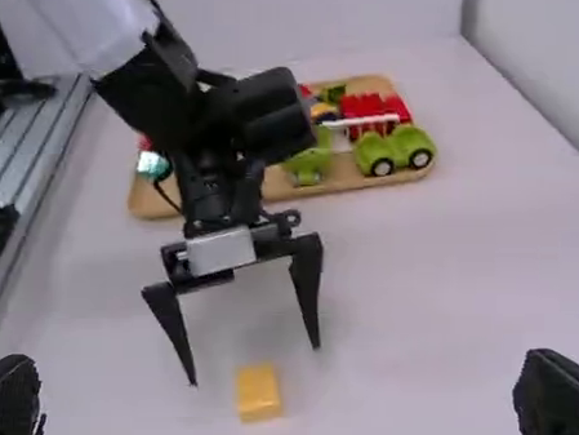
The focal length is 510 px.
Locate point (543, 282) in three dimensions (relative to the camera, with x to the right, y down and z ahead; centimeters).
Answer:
(23.6, 6.0, 47.5)

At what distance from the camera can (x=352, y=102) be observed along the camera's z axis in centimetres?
69.4

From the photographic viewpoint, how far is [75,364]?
0.463m

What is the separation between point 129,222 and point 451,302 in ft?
1.232

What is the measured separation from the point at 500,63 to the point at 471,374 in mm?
591

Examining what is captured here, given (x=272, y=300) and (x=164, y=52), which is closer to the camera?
(x=164, y=52)

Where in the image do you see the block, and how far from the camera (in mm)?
[258, 393], 401 mm

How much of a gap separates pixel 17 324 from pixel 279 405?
0.290 m

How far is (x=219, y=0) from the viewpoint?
824 mm

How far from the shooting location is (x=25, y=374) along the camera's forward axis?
9.1 cm

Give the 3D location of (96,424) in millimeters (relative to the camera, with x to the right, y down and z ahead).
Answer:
(-159, 170, 417)

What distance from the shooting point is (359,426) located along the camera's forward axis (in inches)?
15.48

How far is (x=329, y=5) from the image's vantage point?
0.848 m

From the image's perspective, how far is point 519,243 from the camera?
516 millimetres

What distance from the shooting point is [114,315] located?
501 mm

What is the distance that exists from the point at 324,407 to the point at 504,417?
0.445 ft

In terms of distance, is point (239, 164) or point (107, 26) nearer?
point (107, 26)

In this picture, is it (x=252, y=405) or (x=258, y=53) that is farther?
(x=258, y=53)
